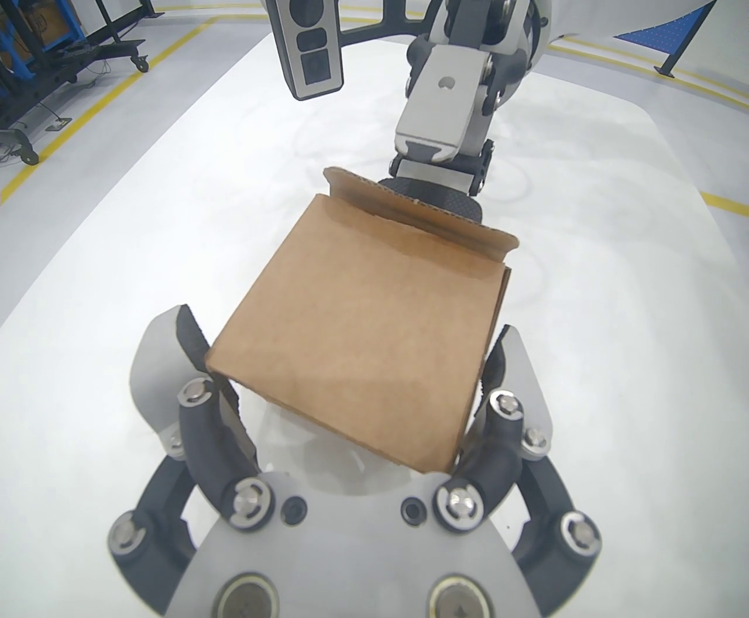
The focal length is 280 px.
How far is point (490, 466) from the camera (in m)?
0.067
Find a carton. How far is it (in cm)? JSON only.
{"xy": [363, 332], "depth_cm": 9.3}
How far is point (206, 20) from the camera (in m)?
2.163
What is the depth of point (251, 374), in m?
0.085
